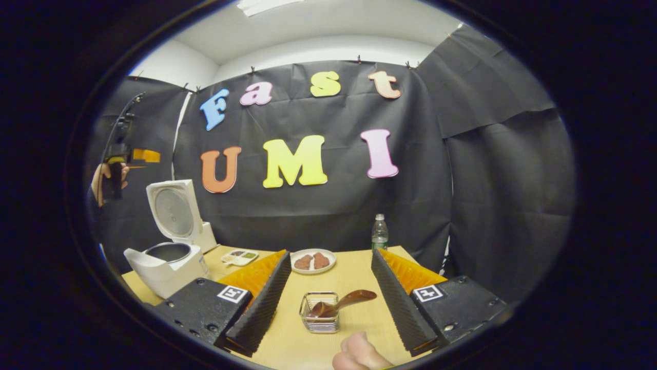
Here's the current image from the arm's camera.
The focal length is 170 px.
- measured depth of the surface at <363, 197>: 28 inches.
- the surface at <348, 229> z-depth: 28 inches.
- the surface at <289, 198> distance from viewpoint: 26 inches.
